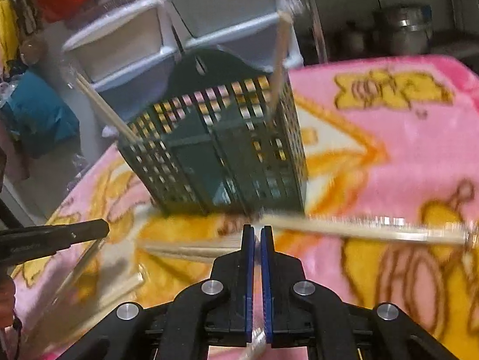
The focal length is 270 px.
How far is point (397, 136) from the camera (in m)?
0.306
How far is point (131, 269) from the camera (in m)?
0.257
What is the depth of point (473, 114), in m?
0.291
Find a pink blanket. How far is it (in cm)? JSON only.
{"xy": [411, 139], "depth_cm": 29.3}
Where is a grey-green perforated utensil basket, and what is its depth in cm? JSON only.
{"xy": [211, 149], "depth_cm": 23.5}
